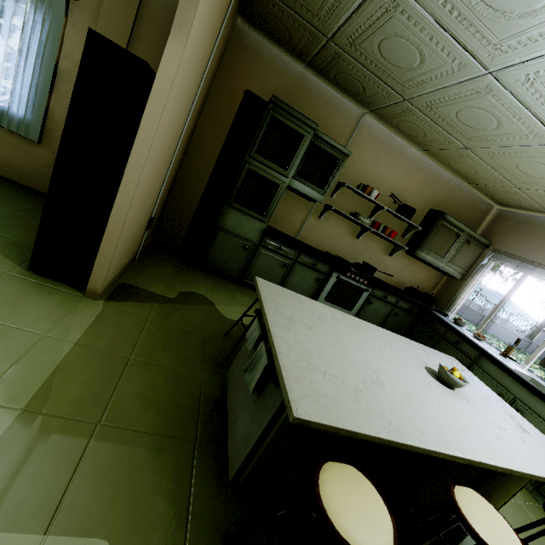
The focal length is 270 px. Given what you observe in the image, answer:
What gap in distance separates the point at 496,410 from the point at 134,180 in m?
2.89

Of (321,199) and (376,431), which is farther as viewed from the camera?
(321,199)

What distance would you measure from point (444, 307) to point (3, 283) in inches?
223

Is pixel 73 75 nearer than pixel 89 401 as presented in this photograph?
No

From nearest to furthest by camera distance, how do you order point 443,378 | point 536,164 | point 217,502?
point 217,502, point 443,378, point 536,164

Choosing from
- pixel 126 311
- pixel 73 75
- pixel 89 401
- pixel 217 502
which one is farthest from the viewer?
pixel 73 75

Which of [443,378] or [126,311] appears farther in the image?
[126,311]

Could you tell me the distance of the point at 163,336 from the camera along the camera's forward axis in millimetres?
2131

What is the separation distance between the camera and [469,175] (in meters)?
3.91

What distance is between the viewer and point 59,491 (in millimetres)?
1064

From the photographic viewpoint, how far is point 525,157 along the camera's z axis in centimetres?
276

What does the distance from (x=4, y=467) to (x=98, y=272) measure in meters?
1.28

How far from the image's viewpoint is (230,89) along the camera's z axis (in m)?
3.35

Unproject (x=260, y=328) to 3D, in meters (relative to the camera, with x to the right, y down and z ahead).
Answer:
(-0.07, 0.31, 1.50)

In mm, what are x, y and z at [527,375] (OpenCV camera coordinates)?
(3064, 1233, 3273)

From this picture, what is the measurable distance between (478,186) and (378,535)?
15.7 ft

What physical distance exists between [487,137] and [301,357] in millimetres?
3112

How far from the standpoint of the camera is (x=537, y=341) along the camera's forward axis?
22.5 m

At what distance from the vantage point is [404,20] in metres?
1.92

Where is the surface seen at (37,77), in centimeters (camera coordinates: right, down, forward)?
(-257, -214, 298)

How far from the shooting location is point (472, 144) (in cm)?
305

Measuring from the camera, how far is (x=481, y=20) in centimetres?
163

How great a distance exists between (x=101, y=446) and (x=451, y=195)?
17.2 ft
